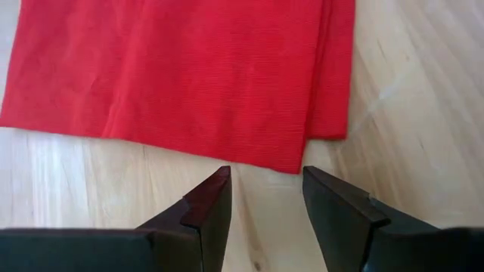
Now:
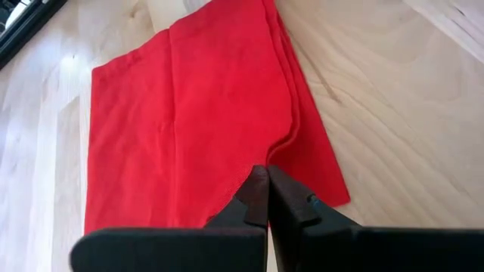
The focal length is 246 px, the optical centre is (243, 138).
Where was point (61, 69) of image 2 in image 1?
out of view
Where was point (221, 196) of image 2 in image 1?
[234, 22]
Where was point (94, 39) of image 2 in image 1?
out of view
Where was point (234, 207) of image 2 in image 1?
on the gripper
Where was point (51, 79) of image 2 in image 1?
out of view
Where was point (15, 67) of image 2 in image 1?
out of view
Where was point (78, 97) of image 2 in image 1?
out of view
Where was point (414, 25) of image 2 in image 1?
out of view
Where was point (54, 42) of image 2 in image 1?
out of view
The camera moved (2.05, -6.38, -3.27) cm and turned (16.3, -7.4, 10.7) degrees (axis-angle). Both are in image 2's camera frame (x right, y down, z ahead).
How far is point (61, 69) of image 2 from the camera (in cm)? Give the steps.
In image 1: out of view, so can't triangulate
Estimated depth ~ 38.2 cm
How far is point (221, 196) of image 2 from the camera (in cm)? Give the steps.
In image 1: (234, 22)
Lens distortion: small
Without the rotation = (234, 22) rotated by (-16.3, 7.4, -10.7) degrees = (252, 100)
Parallax in y = 100 - 196 = -96 px
Pixels from centre = 100 - 138 = -38 px
Depth = (focal length * move down - pixels from centre * move ahead) / parallax = (246 * (-6.38) - (-38) * (-3.27)) / (-96) = (-1569.48 - 124.26) / (-96) = -1693.74 / (-96) = 17.6 cm
